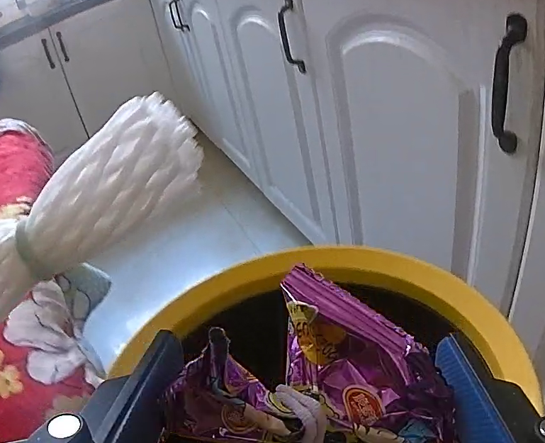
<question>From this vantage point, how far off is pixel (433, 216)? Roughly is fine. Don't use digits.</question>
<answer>twenty inches</answer>
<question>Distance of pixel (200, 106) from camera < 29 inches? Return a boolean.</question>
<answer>false</answer>
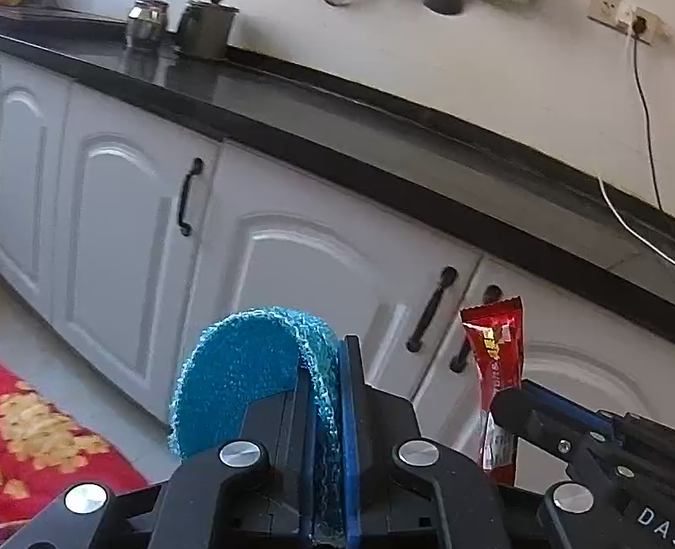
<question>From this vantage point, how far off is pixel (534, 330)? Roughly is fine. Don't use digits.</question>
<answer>twenty-two inches</answer>
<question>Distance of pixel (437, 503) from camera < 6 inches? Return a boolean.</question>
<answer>true</answer>
